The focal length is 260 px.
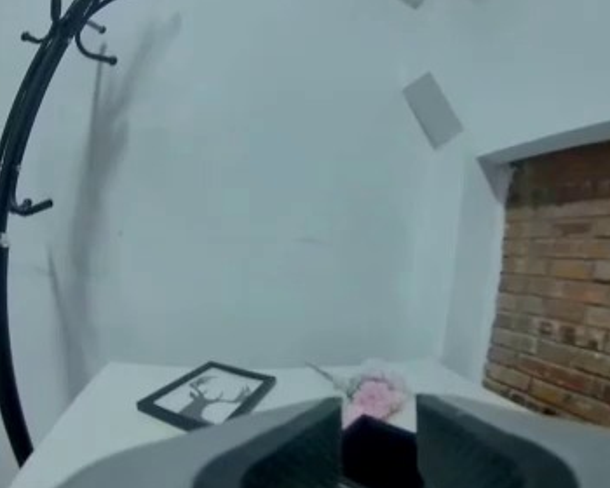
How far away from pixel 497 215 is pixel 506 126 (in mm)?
279

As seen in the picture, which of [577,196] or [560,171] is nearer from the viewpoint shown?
[577,196]

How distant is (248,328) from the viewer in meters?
0.633

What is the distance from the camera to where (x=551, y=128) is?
44.0cm

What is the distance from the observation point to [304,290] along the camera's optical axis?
67.5 centimetres

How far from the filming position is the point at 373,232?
736 millimetres

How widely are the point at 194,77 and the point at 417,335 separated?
3.072 ft

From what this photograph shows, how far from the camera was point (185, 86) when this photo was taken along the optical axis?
23.65 inches

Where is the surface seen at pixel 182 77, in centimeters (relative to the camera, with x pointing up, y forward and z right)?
(40.6, 59.8, -31.5)

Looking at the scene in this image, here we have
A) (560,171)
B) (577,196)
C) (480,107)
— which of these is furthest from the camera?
(480,107)

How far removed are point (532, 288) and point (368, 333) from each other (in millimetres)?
499

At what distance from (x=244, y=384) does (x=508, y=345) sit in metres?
0.716

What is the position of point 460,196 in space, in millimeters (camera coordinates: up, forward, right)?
(146, 659, 436)

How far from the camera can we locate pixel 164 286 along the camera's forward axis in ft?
1.918

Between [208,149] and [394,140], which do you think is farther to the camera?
[394,140]

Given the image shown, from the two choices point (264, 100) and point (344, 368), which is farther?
point (264, 100)

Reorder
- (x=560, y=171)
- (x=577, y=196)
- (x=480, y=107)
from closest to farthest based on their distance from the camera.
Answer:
(x=577, y=196), (x=560, y=171), (x=480, y=107)

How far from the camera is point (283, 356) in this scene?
0.654 metres

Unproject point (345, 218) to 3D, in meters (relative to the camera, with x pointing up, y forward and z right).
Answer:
(0.070, 0.714, 0.110)

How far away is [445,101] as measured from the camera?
2.177 ft

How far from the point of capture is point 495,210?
0.691 meters

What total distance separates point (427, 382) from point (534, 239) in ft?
1.685

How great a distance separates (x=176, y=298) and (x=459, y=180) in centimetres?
80.5
